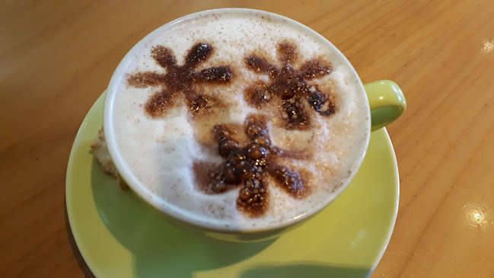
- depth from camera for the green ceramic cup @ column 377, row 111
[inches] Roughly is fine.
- The estimated depth of the green ceramic cup @ column 377, row 111 from the camera is 7 inches.
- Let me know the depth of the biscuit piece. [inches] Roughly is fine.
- The range from the camera to the biscuit piece is 8 inches.
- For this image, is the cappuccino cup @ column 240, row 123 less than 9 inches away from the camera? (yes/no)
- yes
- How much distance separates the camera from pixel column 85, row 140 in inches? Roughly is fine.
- The camera is separated from pixel column 85, row 140 by 8 inches.
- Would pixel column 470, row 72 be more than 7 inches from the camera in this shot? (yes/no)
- yes
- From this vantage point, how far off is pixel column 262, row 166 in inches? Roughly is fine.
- The camera is separated from pixel column 262, row 166 by 6 inches.
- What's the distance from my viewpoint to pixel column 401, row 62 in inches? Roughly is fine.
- The estimated depth of pixel column 401, row 62 from the camera is 10 inches.
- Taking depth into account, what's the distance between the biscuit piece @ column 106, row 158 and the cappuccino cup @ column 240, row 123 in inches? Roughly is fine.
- The cappuccino cup @ column 240, row 123 lies at a distance from the biscuit piece @ column 106, row 158 of about 3 inches.
